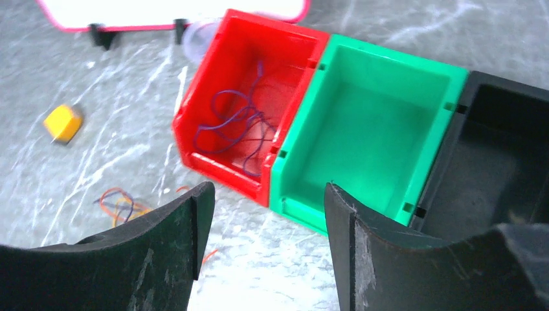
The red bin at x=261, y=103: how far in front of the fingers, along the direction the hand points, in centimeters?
19.6 cm.
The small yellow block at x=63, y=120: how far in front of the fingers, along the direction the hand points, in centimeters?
22.3 cm.
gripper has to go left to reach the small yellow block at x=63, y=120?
Yes.
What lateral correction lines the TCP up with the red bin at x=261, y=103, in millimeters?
Left 17 mm.
